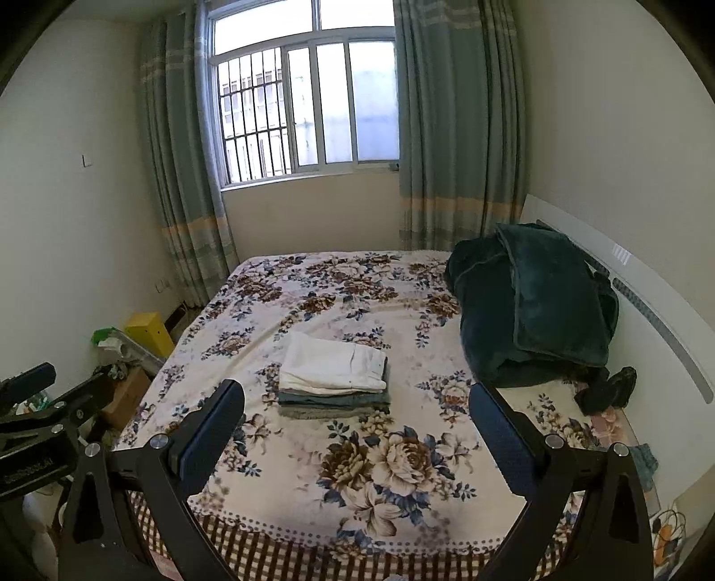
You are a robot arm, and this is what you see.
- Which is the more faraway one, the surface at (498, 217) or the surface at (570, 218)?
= surface at (498, 217)
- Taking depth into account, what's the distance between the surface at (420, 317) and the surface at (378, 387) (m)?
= 0.457
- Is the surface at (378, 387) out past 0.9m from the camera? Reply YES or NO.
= NO
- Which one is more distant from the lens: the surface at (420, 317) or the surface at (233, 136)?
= surface at (233, 136)
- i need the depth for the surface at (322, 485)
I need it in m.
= 0.586
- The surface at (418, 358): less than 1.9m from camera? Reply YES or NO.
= YES
